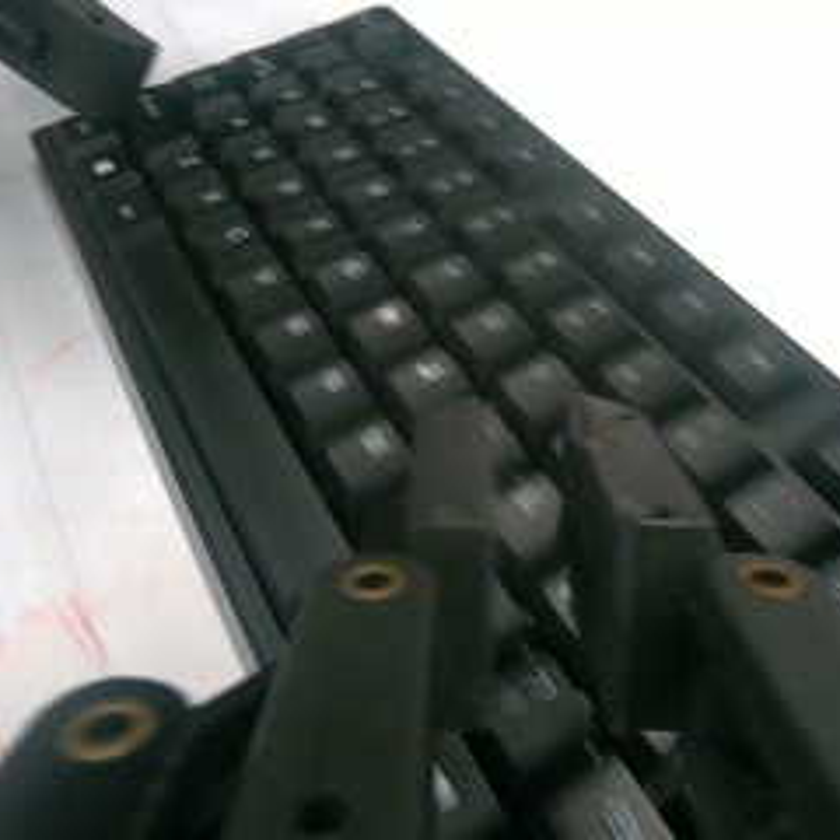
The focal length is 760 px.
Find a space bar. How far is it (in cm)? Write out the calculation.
Pixel: (281, 516)
Edge pixels: (195, 439), (264, 405)
Span in the image = √((264 − 195)² + (439 − 405)²) = 77 px
Physical span ≈ 1.6 cm
Distance = focal length × physical span / span in the image = 760 × 1.6 / 77 = 15.8 cm
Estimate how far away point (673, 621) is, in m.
0.076
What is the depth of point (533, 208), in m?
0.196
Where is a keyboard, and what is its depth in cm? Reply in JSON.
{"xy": [362, 257], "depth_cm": 18.3}
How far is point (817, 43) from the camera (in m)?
0.274
